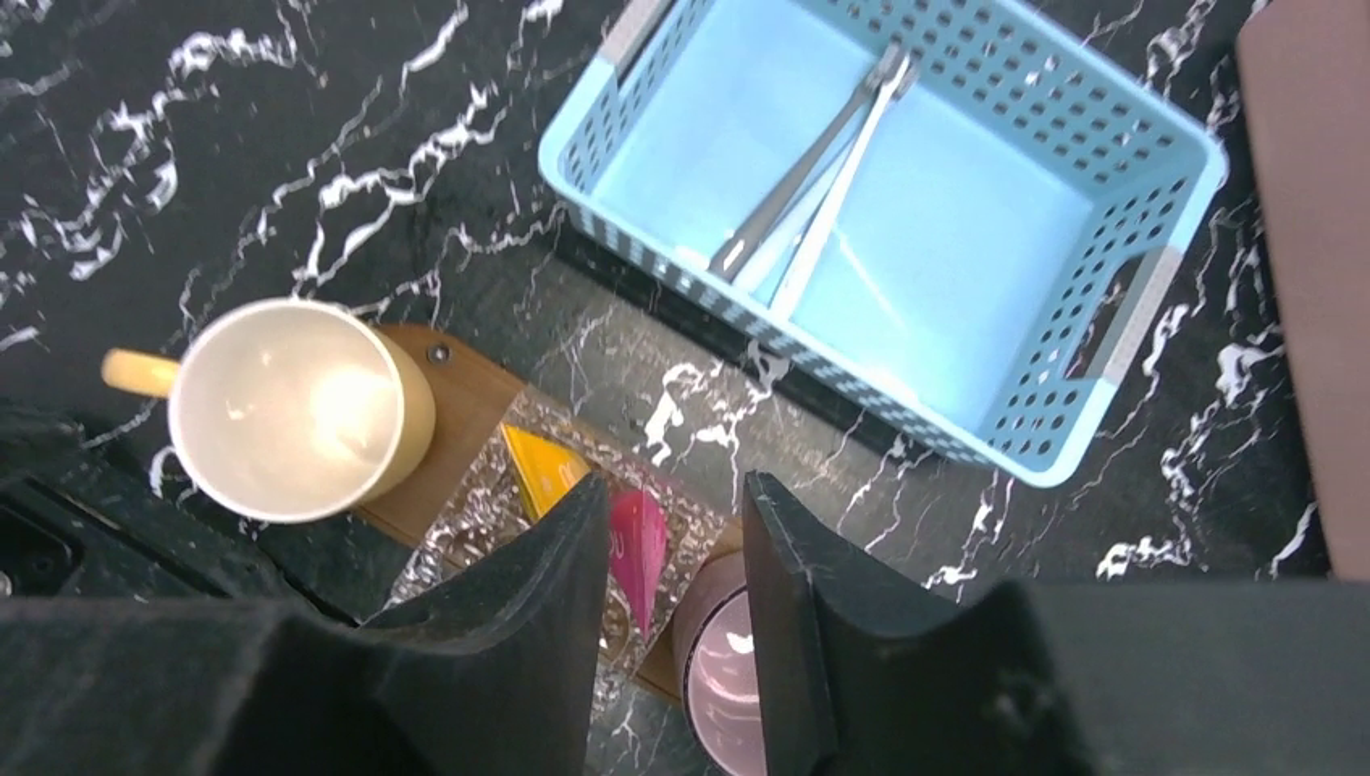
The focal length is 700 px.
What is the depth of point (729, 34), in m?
0.42
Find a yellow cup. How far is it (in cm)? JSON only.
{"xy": [298, 392], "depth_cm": 30.2}
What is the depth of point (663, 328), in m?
0.40
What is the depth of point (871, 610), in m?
0.07
